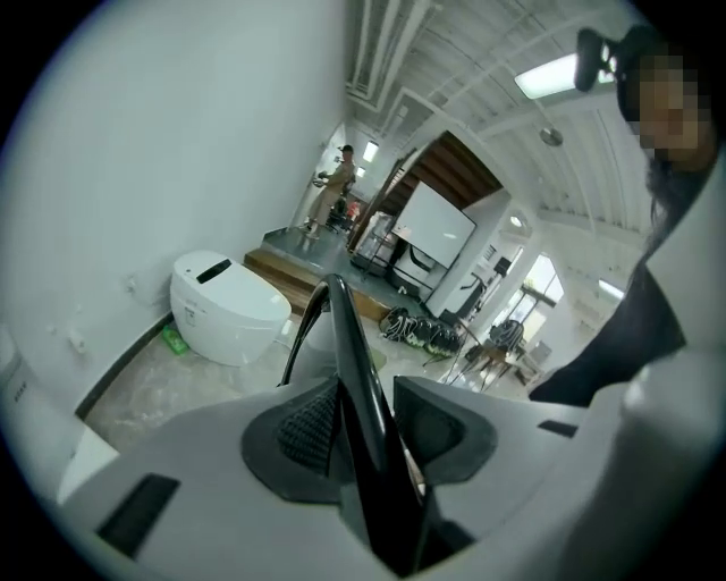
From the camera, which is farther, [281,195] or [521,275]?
[521,275]

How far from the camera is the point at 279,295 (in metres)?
0.980

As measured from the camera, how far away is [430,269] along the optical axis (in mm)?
3164

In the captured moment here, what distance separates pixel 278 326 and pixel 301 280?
1.062 metres

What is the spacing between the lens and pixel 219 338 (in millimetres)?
708

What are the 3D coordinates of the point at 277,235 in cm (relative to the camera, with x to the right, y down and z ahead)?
(-132.1, -86.3, 234.6)

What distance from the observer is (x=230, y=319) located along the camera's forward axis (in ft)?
2.199

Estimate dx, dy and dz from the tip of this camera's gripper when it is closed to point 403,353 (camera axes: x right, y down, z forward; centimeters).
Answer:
(47.0, 71.1, 194.3)

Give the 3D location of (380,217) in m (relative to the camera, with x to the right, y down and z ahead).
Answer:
(0.274, -1.335, 2.878)

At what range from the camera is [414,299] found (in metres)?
3.232

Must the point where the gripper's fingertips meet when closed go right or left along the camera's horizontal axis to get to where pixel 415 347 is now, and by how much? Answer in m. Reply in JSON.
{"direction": "right", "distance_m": 0.707}

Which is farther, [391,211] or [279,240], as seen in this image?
[391,211]

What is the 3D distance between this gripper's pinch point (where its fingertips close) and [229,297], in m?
0.882

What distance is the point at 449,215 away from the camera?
2.434 meters

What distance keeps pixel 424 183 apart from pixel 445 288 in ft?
5.650

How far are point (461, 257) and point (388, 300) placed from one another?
147.5 centimetres

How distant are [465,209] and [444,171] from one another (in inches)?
34.66

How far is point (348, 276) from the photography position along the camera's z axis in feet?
8.085

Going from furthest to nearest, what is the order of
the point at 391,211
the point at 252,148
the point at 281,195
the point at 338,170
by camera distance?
the point at 391,211 → the point at 338,170 → the point at 281,195 → the point at 252,148

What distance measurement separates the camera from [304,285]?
6.132ft

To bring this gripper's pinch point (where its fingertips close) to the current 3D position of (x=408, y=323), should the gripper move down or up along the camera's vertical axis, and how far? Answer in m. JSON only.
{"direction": "down", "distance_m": 0.344}

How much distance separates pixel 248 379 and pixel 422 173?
3479mm

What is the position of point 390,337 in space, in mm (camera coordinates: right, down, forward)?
(330, 579, 2146)

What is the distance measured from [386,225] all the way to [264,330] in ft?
8.625

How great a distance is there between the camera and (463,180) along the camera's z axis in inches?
92.85

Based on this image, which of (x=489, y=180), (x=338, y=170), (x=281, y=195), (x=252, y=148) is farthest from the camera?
(x=338, y=170)

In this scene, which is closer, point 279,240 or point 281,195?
point 281,195
